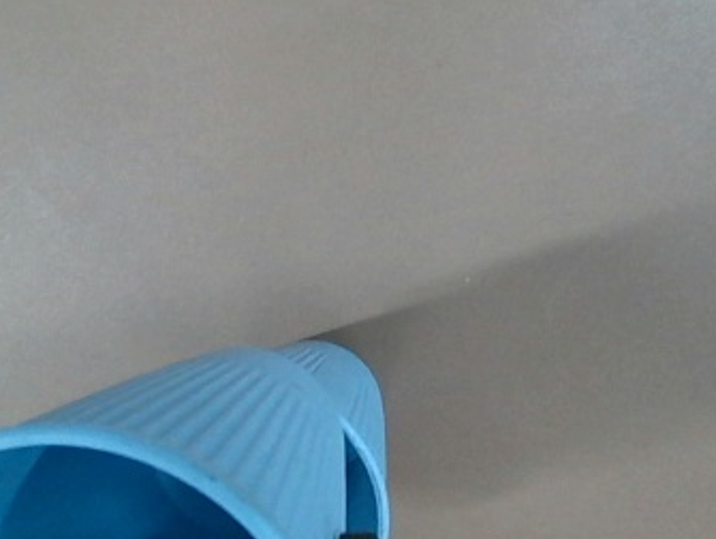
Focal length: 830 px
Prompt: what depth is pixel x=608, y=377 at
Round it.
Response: The distance from the camera to pixel x=608, y=377 is 32 centimetres.

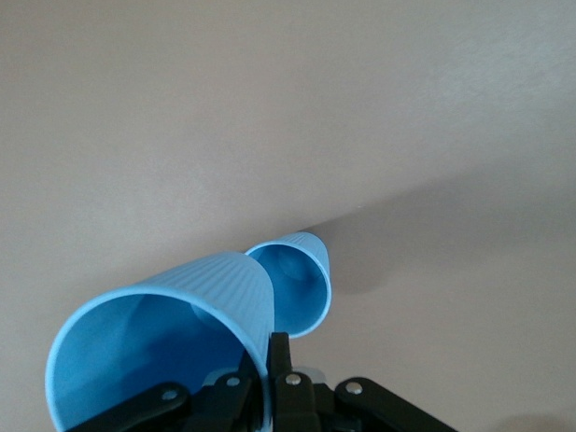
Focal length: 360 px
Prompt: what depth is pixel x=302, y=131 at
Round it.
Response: The distance from the camera to pixel x=302, y=131 is 37 centimetres.

